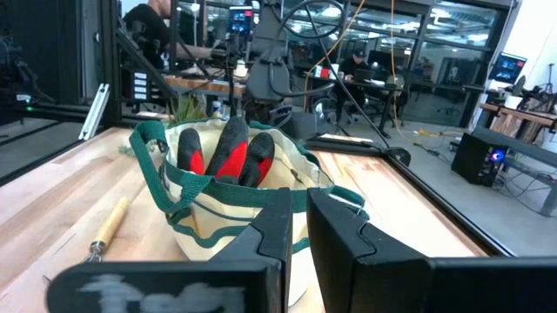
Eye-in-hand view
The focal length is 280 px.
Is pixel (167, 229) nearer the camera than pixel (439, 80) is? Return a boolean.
True

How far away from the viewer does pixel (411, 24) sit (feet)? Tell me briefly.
14.2 feet from the camera.

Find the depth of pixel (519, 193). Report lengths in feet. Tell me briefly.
About 9.5 feet from the camera.

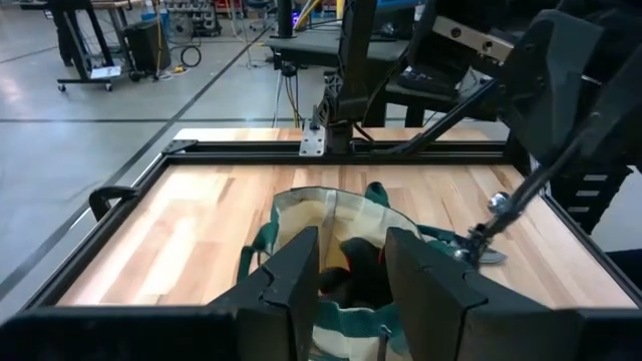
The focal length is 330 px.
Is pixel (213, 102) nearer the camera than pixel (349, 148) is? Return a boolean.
False

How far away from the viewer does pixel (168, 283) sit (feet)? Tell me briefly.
1.4 feet from the camera.

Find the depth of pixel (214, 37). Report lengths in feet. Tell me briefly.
About 17.8 feet from the camera.

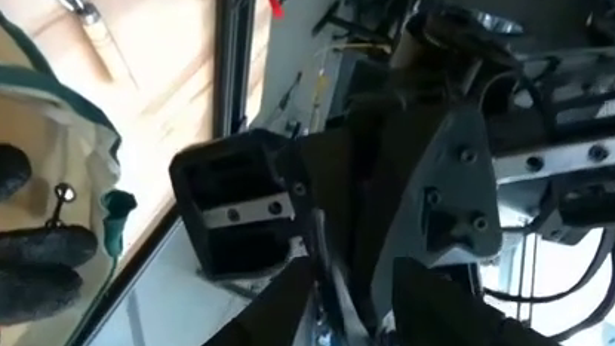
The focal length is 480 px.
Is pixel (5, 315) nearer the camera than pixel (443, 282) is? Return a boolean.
False

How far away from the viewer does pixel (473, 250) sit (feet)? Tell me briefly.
0.5 feet from the camera.

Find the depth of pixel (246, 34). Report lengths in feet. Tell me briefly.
About 2.2 feet from the camera.

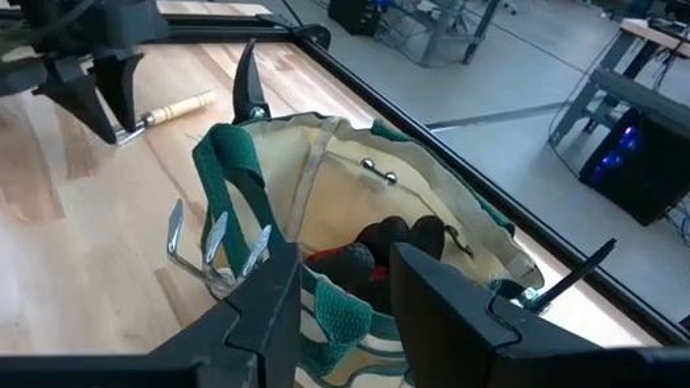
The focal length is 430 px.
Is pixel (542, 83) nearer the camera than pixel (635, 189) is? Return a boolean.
False

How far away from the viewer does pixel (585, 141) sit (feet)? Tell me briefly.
9.9 feet from the camera.

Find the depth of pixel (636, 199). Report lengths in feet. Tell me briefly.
About 8.0 feet from the camera.

